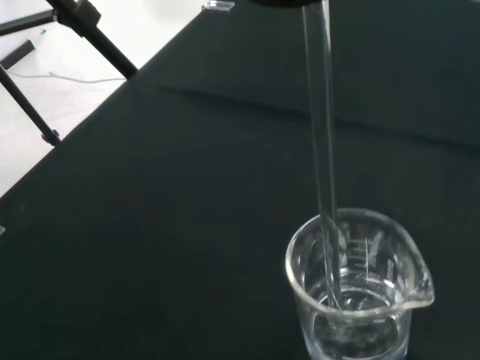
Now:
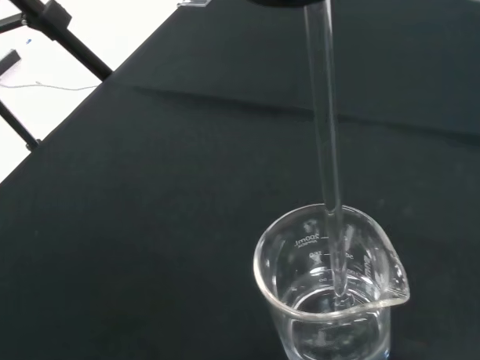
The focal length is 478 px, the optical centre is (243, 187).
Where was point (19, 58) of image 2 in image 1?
[33, 48]
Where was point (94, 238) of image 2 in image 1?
[121, 231]
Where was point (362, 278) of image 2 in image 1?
[384, 281]
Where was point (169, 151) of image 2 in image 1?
[193, 150]
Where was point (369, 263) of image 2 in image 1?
[392, 267]
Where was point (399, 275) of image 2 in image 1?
[424, 280]
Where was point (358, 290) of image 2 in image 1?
[379, 293]
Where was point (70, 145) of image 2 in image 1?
[97, 140]
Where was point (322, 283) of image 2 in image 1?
[343, 284]
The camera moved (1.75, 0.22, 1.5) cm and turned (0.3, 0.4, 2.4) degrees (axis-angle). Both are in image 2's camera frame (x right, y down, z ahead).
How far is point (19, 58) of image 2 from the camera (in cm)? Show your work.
Same point in image 1: (33, 48)
Lens distortion: small
Without the rotation = (33, 48) rotated by (-0.3, -0.4, -2.4) degrees = (24, 59)
Disparity in x = 24 - 19 = 5 px, too small to triangulate
Estimated depth ≈ 227.3 cm
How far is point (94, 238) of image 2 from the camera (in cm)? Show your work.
Same point in image 1: (121, 231)
Lens distortion: small
Without the rotation = (121, 231) rotated by (-0.3, -0.4, -2.4) degrees = (119, 239)
Disparity in x = 119 - 94 = 25 px
Pixels from centre = 119 - 243 = -124 px
Depth = (focal length · move right - pixels from centre · move ahead) / disparity = (478 · 1.75 - (-124) · 1.5) / 25 = (836.5 - (-186)) / 25 = 1022.5 / 25 = 40.9 cm
